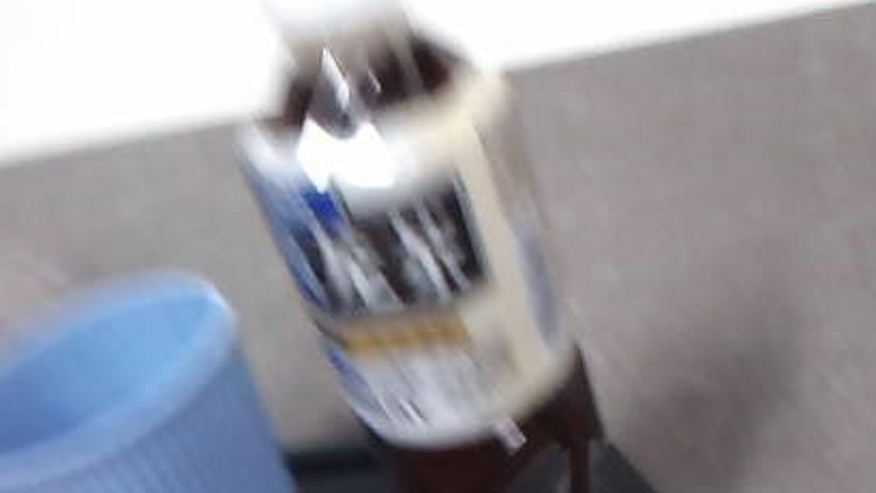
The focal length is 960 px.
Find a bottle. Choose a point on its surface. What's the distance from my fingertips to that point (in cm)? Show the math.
Where the fingertips would meet: pixel (581, 475), depth ≈ 12.3 cm
Bottle: pixel (388, 172), depth ≈ 18.9 cm
Ahead = object depth - fingertip depth = 18.9 - 12.3 = 6.6 cm
Right of the fingertips ≈ -3.7 cm
Down from the fingertips ≈ -4.4 cm
Straight-line distance = √(ahead² + right² + down²) = √(6.6² + (-3.7)² + (-4.4)²) = 8.8 cm
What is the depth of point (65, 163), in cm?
77.2
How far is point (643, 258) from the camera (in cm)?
46.3
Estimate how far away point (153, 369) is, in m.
0.315
